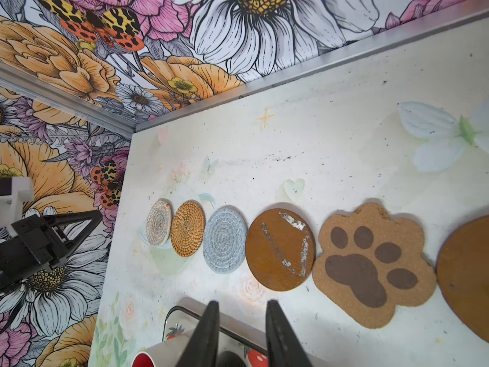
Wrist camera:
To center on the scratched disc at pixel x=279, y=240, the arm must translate right.
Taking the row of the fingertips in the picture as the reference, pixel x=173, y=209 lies above it.
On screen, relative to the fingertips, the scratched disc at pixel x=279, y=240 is higher.
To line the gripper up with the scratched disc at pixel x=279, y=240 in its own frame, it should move 5.7 cm to the right and 10.3 cm down.
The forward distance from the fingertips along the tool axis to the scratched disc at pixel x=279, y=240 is 17.6 cm.
